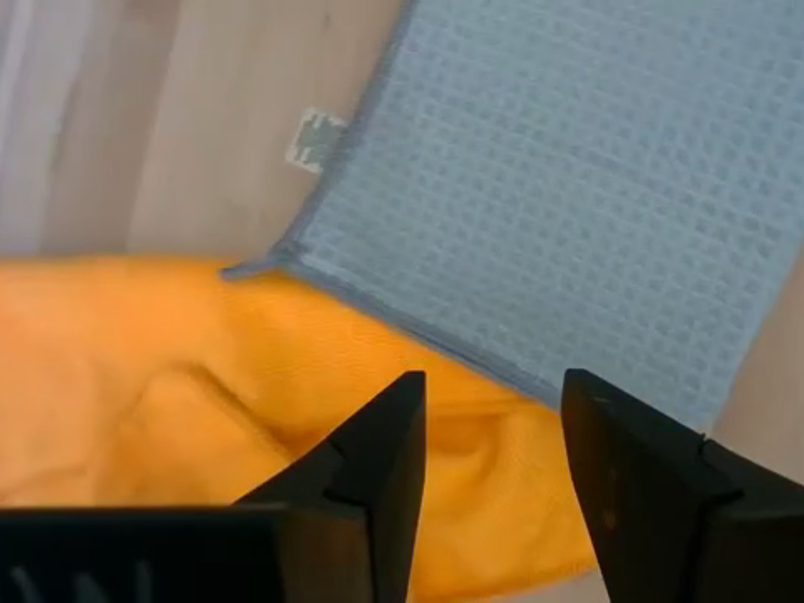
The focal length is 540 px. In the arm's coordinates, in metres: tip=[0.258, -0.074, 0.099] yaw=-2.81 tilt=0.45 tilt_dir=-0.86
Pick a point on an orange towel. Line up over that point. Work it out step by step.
Orange towel: at (153, 417)
Going straight down, the gripper lands at: (516, 372)
Offset right in the image ≈ -0.151 m
Offset up in the image ≈ -0.020 m
Image right, in the arm's axes = (cos(yaw), sin(yaw)) = (cos(-2.81), sin(-2.81)) = (-0.946, -0.326)
Image up, in the arm's axes = (-sin(yaw), cos(yaw)) = (0.326, -0.946)
Move = offset right × image right + offset up × image up = -0.151 × (-0.946, -0.326) + (-0.020) × (0.326, -0.946) = (0.136, 0.068) m
Target = tip + move = (0.258, -0.074) + (0.136, 0.068) = (0.394, -0.006) m
Distance to move = √(0.136² + 0.068²) = 0.152 m
Lined up before the move (within 0.02 m)? 0.152 ≥ 0.02, so no
